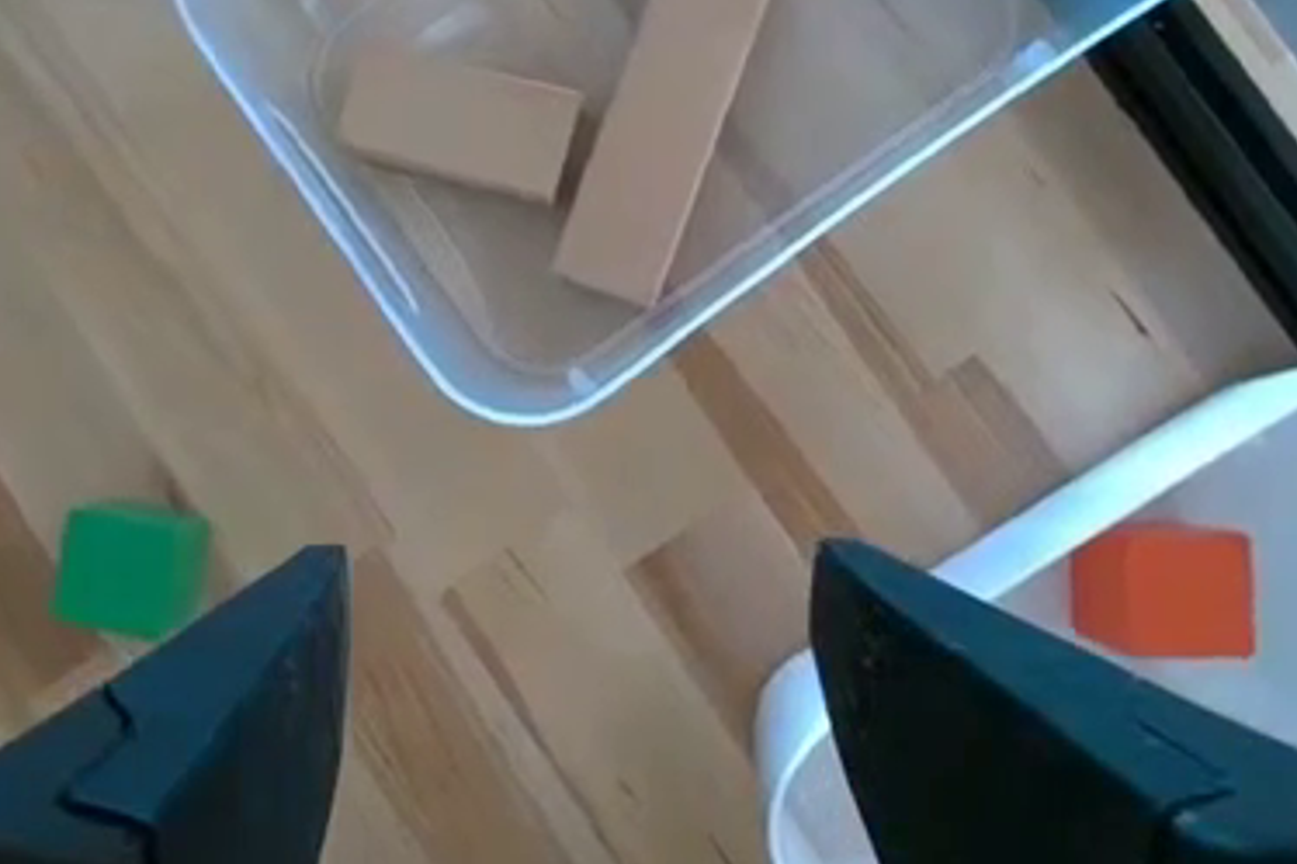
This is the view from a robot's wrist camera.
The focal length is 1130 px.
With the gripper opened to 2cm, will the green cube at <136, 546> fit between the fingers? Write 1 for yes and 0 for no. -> 0
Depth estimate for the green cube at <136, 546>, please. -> Around 29cm.
